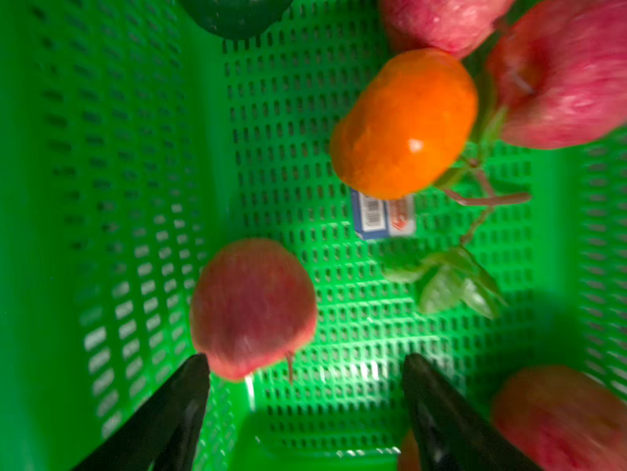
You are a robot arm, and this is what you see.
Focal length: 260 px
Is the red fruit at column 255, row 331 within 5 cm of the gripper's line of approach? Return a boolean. true
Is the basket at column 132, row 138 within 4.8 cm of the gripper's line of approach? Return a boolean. false
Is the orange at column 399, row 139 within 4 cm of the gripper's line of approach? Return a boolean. false
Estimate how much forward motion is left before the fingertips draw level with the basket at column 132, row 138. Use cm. about 4.7 cm
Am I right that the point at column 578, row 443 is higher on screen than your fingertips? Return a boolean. false
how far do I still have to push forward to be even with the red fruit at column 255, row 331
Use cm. about 1.7 cm
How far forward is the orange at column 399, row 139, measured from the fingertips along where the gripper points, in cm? about 3.8 cm
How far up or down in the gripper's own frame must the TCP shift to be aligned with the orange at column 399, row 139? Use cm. 6.9 cm up
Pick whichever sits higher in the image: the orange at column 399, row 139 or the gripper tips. the orange at column 399, row 139
